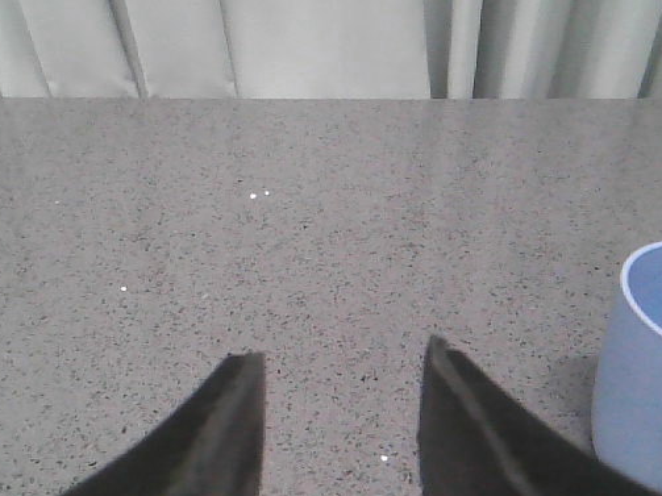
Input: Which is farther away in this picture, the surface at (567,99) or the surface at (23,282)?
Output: The surface at (567,99)
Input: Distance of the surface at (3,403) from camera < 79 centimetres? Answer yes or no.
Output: Yes
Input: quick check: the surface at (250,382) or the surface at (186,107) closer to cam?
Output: The surface at (250,382)
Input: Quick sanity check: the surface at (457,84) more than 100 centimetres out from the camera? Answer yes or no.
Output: No
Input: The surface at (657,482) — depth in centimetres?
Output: Approximately 28.3 centimetres
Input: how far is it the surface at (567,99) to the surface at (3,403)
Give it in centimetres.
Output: Approximately 55.6 centimetres
